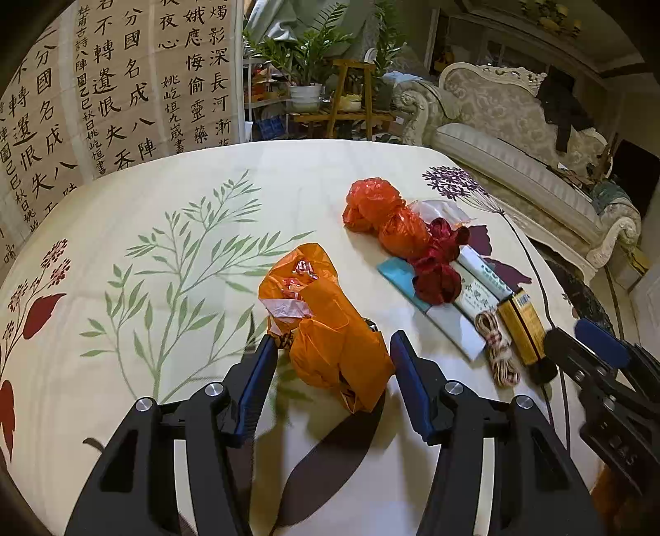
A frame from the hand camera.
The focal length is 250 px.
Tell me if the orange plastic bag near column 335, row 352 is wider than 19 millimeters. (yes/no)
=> Yes
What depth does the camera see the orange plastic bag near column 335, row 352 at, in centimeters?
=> Roughly 10.0 centimeters
